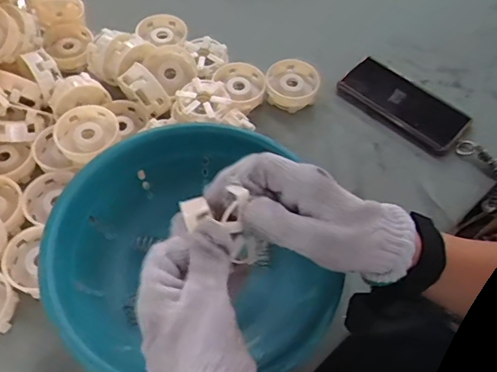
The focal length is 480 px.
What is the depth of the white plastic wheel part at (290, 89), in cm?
63.6
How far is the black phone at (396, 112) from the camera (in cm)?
62.8
